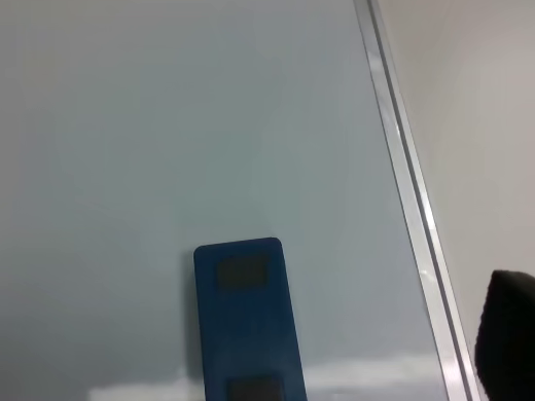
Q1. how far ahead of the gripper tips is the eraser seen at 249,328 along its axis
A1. 7.6 in.

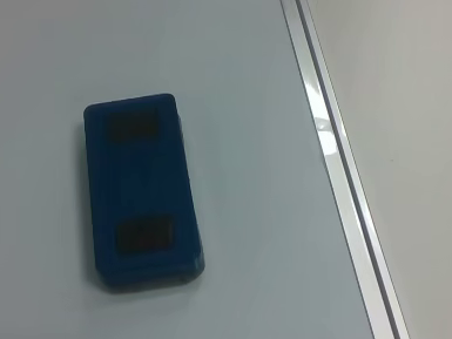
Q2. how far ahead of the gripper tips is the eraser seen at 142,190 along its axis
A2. 9.8 in.

